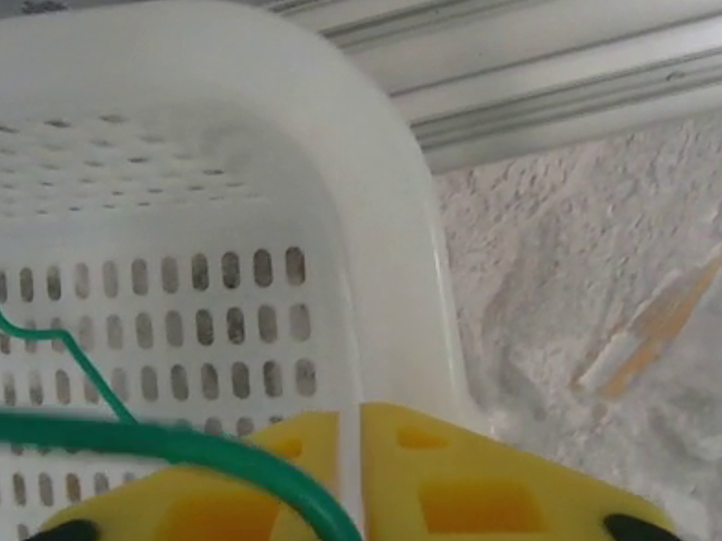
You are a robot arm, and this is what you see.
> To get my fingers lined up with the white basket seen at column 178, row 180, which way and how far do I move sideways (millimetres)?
Left 40 mm
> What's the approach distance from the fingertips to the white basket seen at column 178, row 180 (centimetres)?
Approximately 8.4 cm
